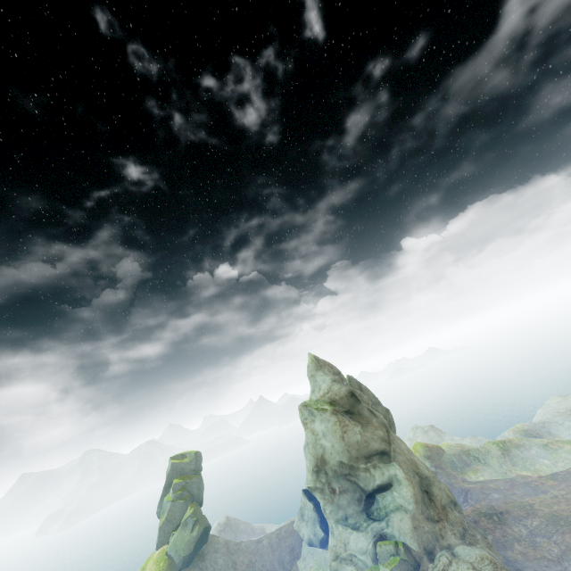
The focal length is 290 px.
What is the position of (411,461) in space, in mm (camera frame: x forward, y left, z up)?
(36844, -16292, -22740)

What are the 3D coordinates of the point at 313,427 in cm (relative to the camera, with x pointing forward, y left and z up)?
(4116, -405, -2051)

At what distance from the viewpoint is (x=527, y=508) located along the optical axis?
131 feet

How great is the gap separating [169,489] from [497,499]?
59.2 metres

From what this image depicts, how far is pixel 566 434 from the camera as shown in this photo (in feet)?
197

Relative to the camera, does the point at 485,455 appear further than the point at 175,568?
Yes

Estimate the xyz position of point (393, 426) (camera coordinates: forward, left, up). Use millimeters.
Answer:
(49750, -18734, -24486)

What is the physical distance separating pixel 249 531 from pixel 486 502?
181 feet

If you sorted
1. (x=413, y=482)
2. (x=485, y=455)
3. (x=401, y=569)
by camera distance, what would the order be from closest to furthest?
1. (x=401, y=569)
2. (x=413, y=482)
3. (x=485, y=455)

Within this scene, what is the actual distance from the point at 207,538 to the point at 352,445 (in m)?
38.1

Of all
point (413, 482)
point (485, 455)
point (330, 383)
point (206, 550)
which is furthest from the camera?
point (485, 455)

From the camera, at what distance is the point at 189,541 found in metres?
50.6

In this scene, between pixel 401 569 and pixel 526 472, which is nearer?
pixel 401 569

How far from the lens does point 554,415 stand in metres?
66.6

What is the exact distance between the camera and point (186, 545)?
50.2 metres

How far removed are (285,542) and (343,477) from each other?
2856 cm

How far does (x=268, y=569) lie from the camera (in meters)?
49.6

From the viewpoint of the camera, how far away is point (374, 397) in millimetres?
53188

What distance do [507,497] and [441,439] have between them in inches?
1182

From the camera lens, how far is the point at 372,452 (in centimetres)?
3731

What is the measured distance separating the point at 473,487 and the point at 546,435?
28.4m

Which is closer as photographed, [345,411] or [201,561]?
[345,411]

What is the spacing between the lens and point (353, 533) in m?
33.2
